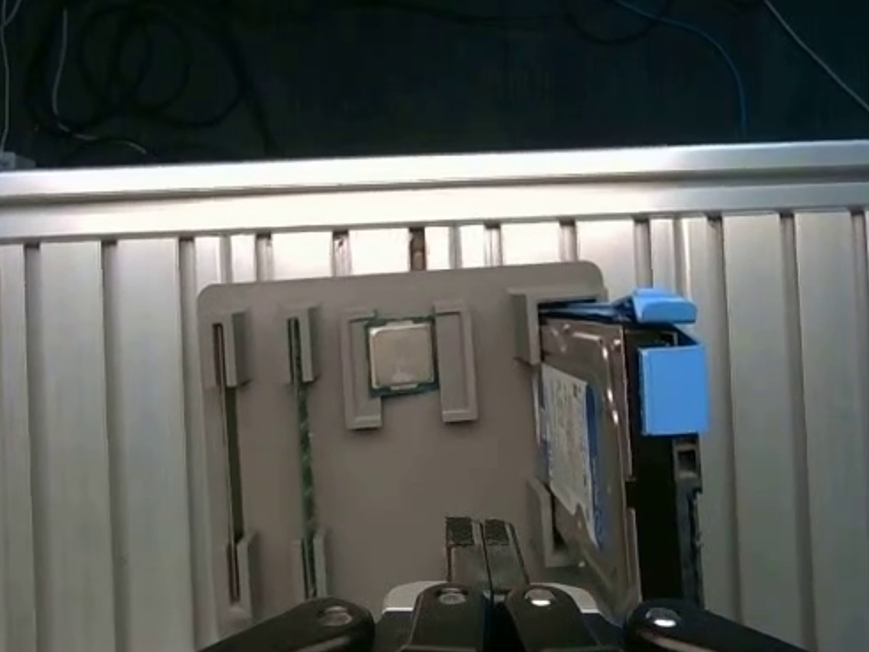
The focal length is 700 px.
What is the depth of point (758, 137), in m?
1.221
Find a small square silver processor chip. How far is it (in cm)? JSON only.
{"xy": [402, 367], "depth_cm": 34.7}
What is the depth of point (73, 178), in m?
0.359
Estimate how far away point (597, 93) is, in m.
1.210
